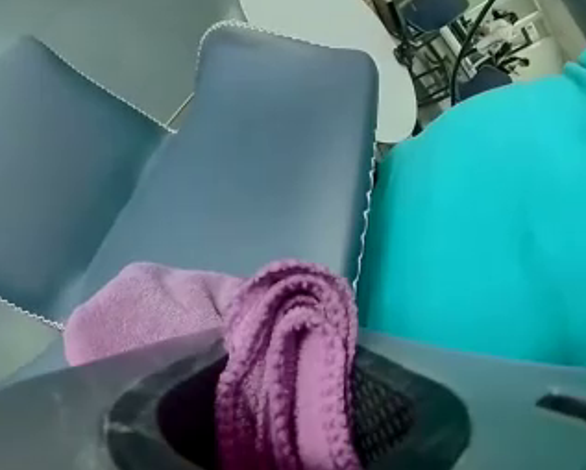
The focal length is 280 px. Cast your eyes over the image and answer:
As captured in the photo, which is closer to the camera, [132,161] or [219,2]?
[132,161]

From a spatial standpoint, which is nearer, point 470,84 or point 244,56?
point 244,56

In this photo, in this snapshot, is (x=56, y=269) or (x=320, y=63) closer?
(x=320, y=63)

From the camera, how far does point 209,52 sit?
29.9cm

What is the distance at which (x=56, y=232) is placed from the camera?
336 mm

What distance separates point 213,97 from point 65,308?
1.199 ft

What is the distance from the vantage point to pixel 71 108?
35.3cm

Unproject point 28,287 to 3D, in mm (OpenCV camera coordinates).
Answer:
(-371, 91, 307)

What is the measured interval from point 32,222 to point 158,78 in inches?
33.76

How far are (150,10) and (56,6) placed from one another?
408 millimetres

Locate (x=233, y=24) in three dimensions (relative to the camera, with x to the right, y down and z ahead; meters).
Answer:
(-0.070, -0.250, 0.271)

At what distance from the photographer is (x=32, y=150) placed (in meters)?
0.314

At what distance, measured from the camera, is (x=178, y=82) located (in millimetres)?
964

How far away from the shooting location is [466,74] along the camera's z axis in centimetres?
210.9

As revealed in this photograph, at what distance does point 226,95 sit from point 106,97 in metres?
0.302

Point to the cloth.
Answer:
[287, 391]

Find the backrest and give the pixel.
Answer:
[259,171]

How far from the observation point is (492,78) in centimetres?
192.4

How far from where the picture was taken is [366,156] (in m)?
0.156
